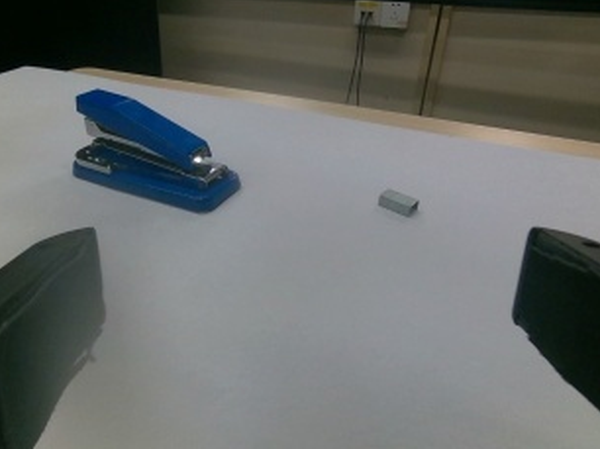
(1) Would the blue stapler have to move leftward in the picture to reach its centre?
Solution: No.
(2) If the image is split into two equal columns numbered 0 and 1 from the right, which holds the blue stapler, column 0 or column 1?
Solution: Column 1.
(3) If they were exactly equal in size, which would fill less of the frame: the wall socket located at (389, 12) or the blue stapler?
Solution: The wall socket.
(4) Suppose a leash fixed at the camera lets a toy go as far as the wall socket at most. Could the toy get to the blue stapler?
Solution: Yes.
